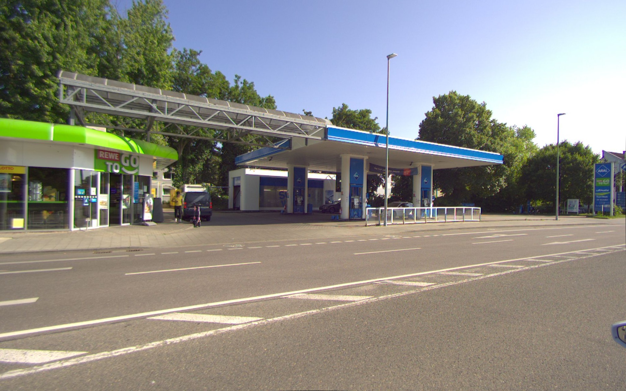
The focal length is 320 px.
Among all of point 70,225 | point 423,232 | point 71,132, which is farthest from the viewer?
point 423,232

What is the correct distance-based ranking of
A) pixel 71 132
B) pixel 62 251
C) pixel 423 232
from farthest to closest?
pixel 423 232 > pixel 71 132 > pixel 62 251

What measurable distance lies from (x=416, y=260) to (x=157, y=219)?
14.6 m

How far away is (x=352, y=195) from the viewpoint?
23.9 meters

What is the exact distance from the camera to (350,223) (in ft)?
63.3

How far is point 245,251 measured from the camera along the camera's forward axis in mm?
9531

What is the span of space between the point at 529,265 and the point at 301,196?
25.3 meters

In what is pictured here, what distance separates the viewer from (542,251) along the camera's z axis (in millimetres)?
9757

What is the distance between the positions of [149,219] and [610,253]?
60.2 ft

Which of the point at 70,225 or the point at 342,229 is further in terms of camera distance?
the point at 342,229

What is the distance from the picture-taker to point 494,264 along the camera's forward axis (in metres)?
7.48

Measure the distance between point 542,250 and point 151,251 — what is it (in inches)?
467

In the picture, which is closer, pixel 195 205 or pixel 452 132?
pixel 195 205

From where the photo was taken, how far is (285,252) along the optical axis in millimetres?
9193

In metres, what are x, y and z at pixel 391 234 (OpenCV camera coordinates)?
(3.58, 1.63, 15.04)

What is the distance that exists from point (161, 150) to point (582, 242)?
61.4 feet

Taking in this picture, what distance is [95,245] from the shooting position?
34.3 feet

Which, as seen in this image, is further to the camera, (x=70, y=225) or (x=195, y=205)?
(x=195, y=205)

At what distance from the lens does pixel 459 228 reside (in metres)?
18.4

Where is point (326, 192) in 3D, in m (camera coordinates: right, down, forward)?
(1.38, -0.67, 39.67)

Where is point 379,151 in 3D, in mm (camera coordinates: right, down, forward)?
(4641, -3244, 23284)

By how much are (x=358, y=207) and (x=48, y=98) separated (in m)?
23.4

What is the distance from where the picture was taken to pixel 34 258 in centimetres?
806
